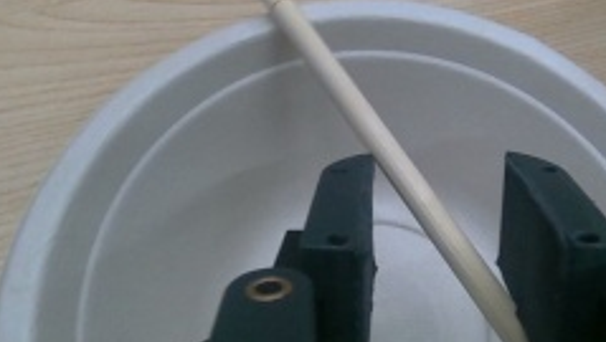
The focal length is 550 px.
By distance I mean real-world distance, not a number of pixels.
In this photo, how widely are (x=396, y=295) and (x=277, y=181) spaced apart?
0.04 meters

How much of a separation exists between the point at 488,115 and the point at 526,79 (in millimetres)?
13

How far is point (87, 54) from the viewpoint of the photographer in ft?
0.59

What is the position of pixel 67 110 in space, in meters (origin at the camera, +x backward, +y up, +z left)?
(-0.172, 0.018, 0.068)

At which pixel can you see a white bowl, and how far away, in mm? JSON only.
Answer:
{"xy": [161, 158], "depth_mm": 119}

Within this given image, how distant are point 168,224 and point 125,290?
0.02m

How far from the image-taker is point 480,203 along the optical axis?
14.9 centimetres

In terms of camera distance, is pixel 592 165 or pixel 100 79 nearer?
pixel 592 165

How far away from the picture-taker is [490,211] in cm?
14.9

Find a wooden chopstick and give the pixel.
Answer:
(353, 105)

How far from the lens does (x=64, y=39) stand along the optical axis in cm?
18.3

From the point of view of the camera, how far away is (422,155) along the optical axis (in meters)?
0.15

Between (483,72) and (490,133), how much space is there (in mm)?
16

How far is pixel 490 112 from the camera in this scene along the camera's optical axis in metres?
0.13

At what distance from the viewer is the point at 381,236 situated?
0.504 feet

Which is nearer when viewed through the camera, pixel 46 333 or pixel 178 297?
pixel 46 333

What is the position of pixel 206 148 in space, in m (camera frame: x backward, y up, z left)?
(-0.127, 0.005, 0.021)

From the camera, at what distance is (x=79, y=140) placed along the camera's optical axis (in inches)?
4.32

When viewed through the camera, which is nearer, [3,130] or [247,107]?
[247,107]
